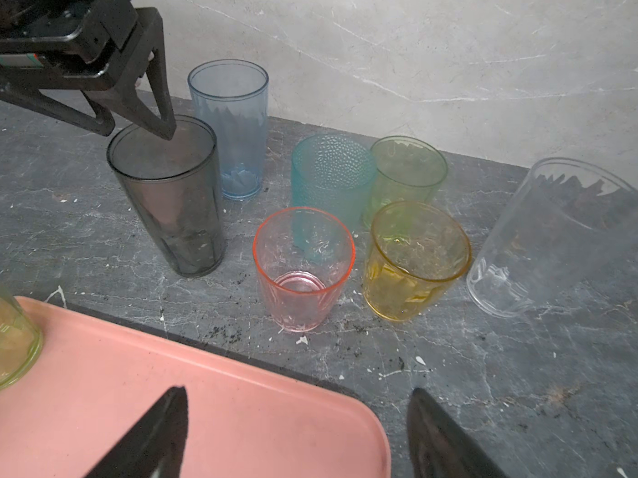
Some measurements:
[request] When you look at this photo, can you tell me which of the two, point column 353, row 60 or point column 635, row 380, is positioned farther away from the camera that took it?
[reply] point column 353, row 60
[request] Point column 31, row 465 and point column 547, row 424: which of them is farther from the lens?
[reply] point column 547, row 424
[request] Quick sanity check: point column 527, row 414 more than 0.58 m out from the camera? (yes/no)
[reply] no
